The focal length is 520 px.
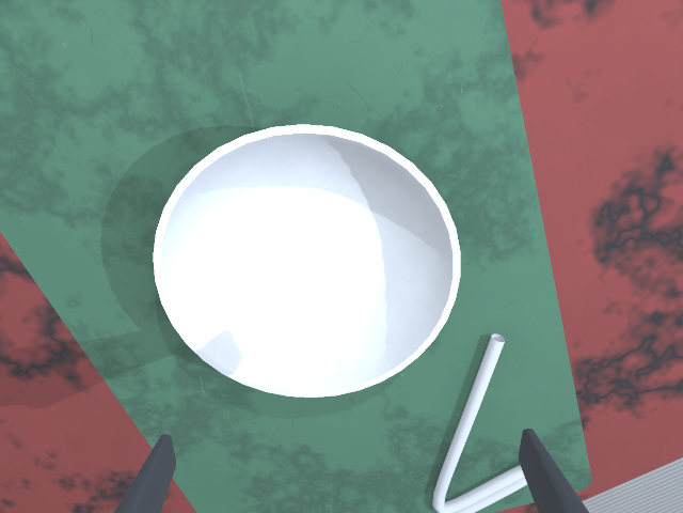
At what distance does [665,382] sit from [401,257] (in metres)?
0.165

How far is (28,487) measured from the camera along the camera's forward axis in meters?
0.299

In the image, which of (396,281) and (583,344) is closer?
(396,281)

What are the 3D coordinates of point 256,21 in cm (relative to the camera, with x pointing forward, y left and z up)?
(19.4, 3.2, 8.8)

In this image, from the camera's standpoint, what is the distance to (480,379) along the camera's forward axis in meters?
0.263

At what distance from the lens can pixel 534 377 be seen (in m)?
0.270

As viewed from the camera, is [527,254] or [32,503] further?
[32,503]

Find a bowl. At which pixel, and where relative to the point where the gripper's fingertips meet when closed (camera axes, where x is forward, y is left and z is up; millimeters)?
(306, 261), offset (91, 17, 50)

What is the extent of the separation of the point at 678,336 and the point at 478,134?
0.152 m

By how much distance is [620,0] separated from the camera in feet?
0.635

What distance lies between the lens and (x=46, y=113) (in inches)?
8.16

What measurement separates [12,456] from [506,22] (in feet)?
1.080

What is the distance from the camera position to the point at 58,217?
226 millimetres

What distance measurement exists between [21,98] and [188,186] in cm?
8.0

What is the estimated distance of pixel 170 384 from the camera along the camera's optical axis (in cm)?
26.8

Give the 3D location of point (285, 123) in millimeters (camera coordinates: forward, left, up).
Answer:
(211, 23, 54)

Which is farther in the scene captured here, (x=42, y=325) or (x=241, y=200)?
(x=42, y=325)

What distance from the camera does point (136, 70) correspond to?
7.90 inches
